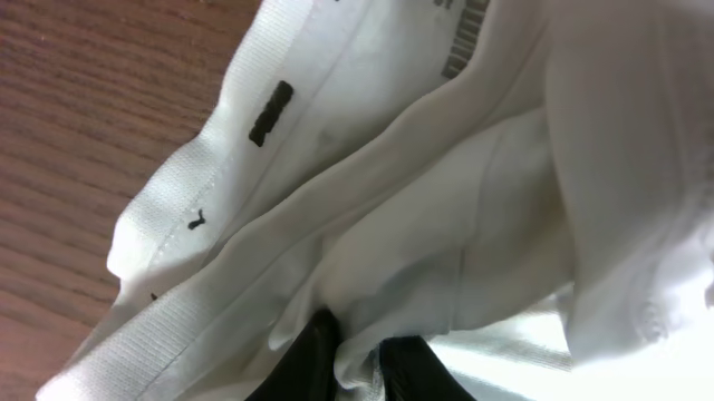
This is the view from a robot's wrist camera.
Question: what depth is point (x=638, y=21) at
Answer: Roughly 0.074 metres from the viewpoint.

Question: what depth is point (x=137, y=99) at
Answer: Roughly 0.082 metres from the viewpoint.

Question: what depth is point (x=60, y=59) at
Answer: Roughly 0.080 metres from the viewpoint.

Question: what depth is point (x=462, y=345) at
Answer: Roughly 0.098 metres from the viewpoint.

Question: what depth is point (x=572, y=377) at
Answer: Roughly 0.099 metres from the viewpoint.

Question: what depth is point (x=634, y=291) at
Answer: Roughly 0.090 metres from the viewpoint.

